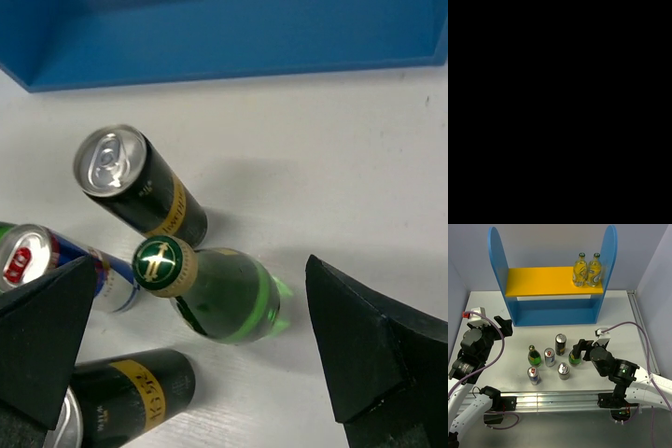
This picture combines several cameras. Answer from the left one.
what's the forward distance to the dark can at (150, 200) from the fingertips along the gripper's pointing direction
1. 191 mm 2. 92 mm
2. 92 mm
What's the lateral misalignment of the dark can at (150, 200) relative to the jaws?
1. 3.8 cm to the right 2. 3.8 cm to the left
2. 3.8 cm to the left
